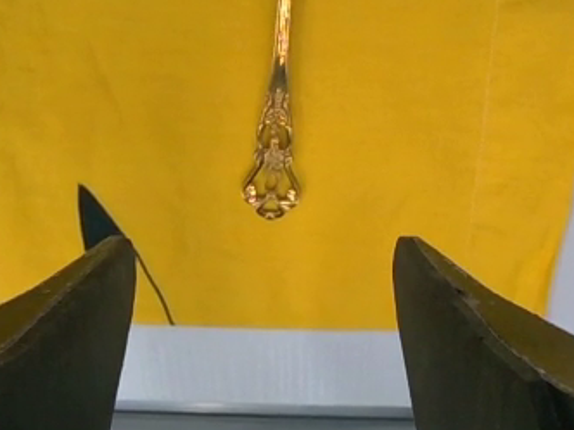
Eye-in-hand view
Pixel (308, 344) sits 34.7 cm from the camera.
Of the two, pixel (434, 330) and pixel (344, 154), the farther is pixel (344, 154).
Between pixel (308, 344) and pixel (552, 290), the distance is 12.0 cm.
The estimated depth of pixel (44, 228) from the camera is 31.7 cm.
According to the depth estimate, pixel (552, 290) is 32.4 cm from the camera.
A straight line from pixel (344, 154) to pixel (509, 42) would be 8.1 cm long.
